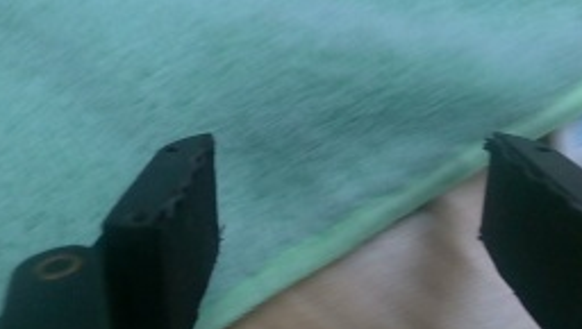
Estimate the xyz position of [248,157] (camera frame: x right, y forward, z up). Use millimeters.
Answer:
(-9, 113, 2)

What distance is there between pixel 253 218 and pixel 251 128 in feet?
0.072

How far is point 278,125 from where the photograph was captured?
114mm

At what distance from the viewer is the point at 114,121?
12.5 cm

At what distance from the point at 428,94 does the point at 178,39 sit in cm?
6.5

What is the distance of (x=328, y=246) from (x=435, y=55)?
53 millimetres

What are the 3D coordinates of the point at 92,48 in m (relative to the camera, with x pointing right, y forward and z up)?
(-0.053, 0.131, 0.031)

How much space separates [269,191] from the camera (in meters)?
0.110

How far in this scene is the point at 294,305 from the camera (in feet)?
0.384

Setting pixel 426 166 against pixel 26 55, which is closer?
pixel 426 166

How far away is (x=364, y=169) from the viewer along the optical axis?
11.2 cm

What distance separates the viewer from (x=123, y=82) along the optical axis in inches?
5.00

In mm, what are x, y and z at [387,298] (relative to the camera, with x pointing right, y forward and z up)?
(23, 117, -31)

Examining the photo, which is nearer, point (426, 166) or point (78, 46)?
point (426, 166)

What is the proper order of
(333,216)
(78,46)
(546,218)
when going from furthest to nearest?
(78,46)
(333,216)
(546,218)

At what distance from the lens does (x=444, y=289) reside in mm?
117

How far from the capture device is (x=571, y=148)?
11.3cm

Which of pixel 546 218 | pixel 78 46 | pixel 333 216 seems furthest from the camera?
pixel 78 46

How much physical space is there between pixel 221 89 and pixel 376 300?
0.062 meters

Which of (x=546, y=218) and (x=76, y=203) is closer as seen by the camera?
(x=546, y=218)

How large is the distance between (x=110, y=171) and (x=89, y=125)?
0.55 inches

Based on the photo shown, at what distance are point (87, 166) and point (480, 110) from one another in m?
0.095

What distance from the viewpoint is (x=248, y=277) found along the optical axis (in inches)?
3.98
